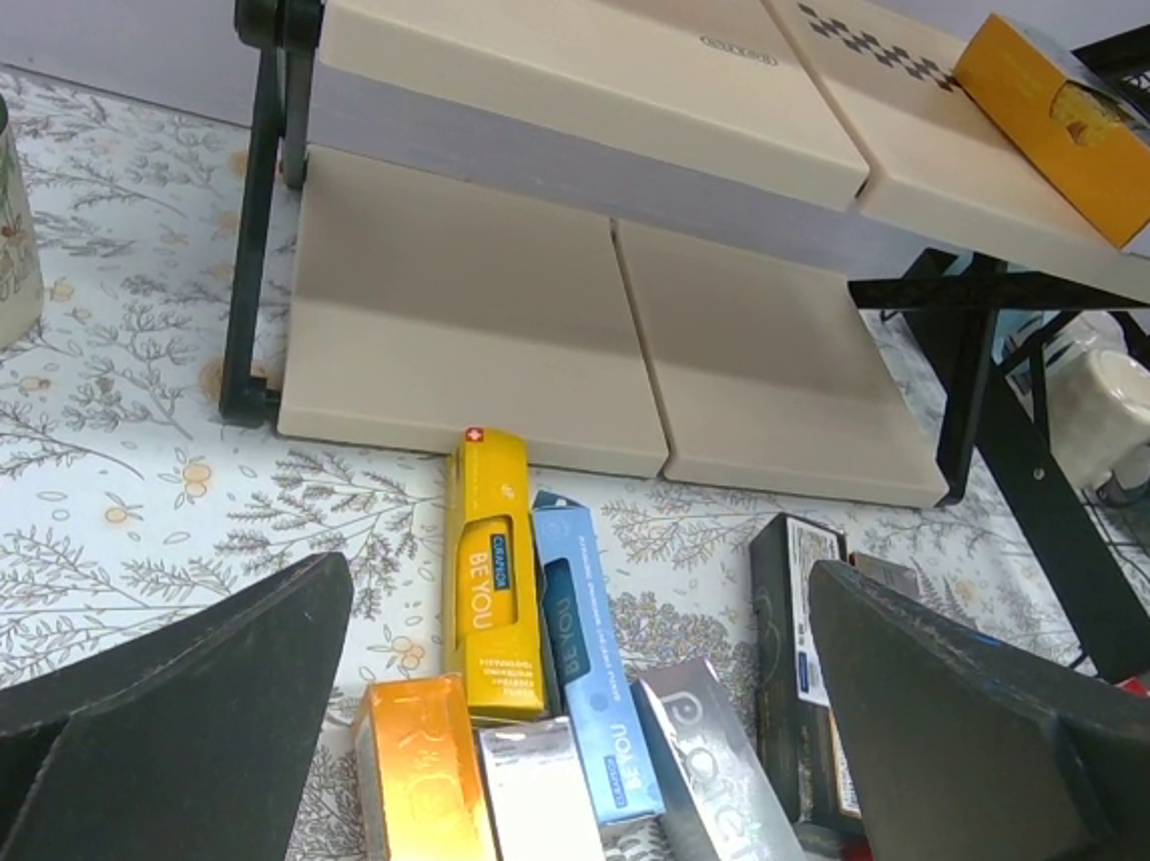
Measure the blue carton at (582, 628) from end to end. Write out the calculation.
Real size ≈ 16.9 cm
Opposite edges: (548, 494), (631, 821)
Size in the image = √((631 - 548)² + (821 - 494)²) = 337 px
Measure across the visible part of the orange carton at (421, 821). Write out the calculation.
Real size ≈ 4.8 cm
Opposite edges: (366, 827), (488, 814)
Size in the image = √((488 - 366)² + (827 - 814)²) = 123 px
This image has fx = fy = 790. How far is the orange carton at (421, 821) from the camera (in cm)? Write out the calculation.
Depth = focal length · real size / size in the image = 790 · 4.8 / 123 = 30.8 cm
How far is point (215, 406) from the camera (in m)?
0.425
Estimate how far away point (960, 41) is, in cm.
55.6
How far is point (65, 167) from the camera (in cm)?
48.5
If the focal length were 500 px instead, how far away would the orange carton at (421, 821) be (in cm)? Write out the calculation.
Depth = focal length · real size / size in the image = 500 · 4.8 / 123 = 19.5 cm
